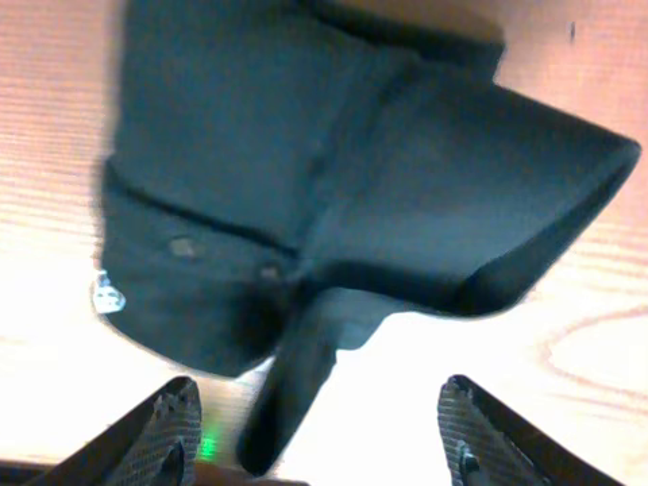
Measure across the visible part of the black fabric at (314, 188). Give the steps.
True size ~ 20.7 cm
Endpoints: (100, 188), (618, 188)
Size in the image = 618 - 100 = 518 px
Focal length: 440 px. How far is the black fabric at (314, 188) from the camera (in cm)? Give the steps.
Distance from the camera = focal length * true size / size in the image = 440 * 20.7 / 518 = 17.6 cm
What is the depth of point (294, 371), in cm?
21.4
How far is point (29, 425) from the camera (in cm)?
35.1
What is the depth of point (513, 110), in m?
0.156
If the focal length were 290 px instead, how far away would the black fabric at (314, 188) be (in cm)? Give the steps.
Distance from the camera = focal length * true size / size in the image = 290 * 20.7 / 518 = 11.6 cm
